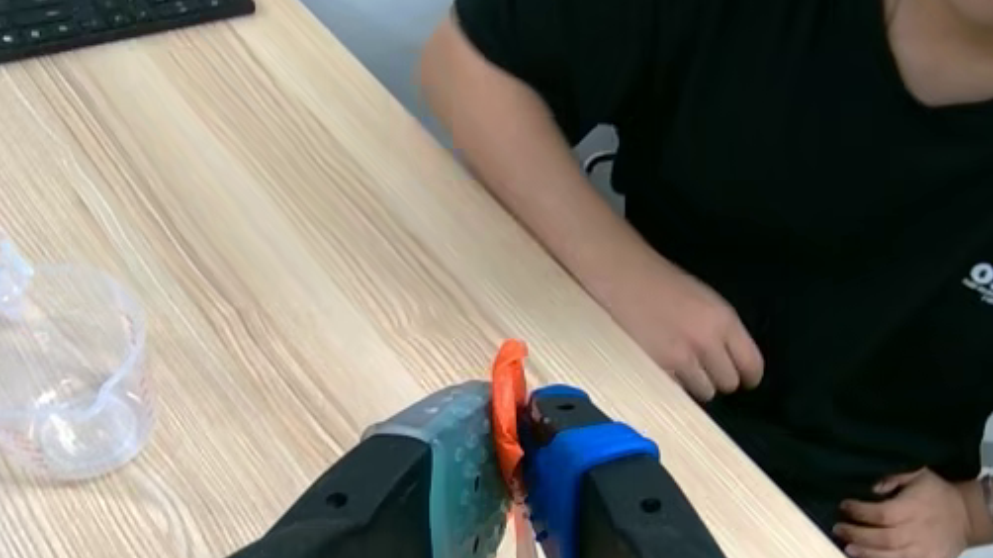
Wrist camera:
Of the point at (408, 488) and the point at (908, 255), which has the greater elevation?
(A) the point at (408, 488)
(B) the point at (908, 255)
(A)
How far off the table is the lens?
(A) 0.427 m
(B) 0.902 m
(A)
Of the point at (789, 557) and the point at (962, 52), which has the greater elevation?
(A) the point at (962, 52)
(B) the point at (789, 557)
(A)
